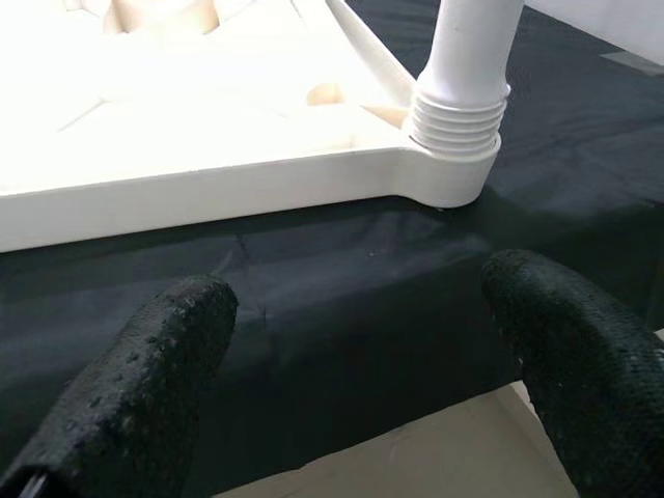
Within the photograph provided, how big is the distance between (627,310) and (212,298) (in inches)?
3.00

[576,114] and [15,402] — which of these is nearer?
[15,402]

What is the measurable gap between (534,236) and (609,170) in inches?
3.75

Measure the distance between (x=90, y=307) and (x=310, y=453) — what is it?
13.9cm

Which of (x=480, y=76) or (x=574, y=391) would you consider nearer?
(x=574, y=391)

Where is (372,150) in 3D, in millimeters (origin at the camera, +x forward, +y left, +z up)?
(229, -21, 53)

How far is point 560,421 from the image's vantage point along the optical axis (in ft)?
0.239

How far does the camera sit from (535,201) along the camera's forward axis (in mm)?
251

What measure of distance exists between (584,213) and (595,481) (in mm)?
219

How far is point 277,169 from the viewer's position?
8.77 inches

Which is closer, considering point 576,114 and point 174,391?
point 174,391

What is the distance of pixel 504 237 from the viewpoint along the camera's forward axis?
23.3cm

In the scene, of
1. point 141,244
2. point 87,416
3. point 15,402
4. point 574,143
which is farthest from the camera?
point 574,143

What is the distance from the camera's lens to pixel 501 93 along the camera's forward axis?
8.36 inches

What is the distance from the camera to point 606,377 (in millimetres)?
63

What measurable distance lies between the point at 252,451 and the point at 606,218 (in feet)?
0.782

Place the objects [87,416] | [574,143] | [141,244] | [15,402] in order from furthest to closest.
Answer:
[574,143]
[141,244]
[15,402]
[87,416]

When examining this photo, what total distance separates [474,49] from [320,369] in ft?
0.567

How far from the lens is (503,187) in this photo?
0.857ft

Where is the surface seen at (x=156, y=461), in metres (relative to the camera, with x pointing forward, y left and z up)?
(0.062, 0.027, -0.032)

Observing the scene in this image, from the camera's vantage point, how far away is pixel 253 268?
0.718ft

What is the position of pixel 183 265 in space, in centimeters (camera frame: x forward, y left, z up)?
(21.7, 7.9, -0.8)

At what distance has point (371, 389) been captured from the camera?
226mm
